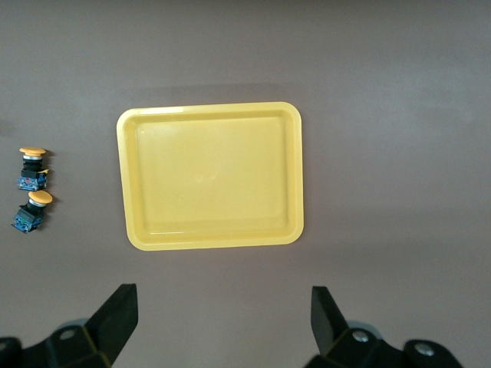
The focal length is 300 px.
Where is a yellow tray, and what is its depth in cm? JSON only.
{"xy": [212, 172], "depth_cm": 57.3}
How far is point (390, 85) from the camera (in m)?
0.555
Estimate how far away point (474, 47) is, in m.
0.548
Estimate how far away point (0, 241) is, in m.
0.587
